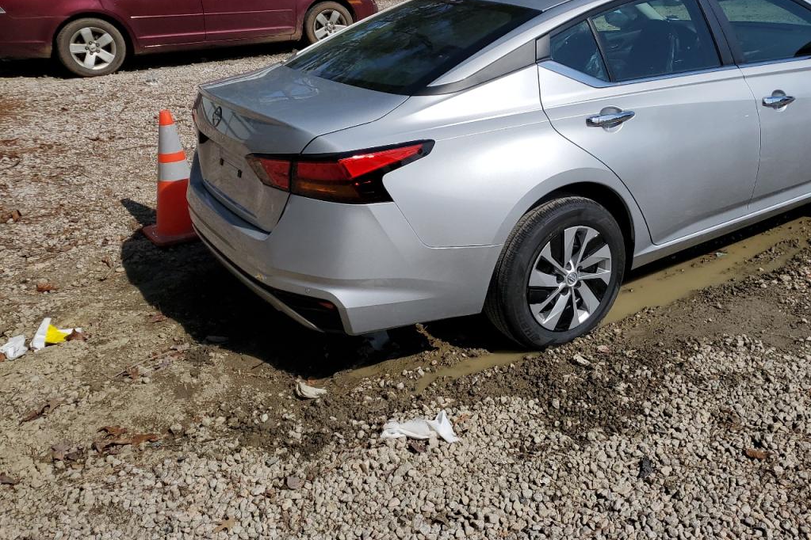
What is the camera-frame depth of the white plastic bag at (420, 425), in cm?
318.8
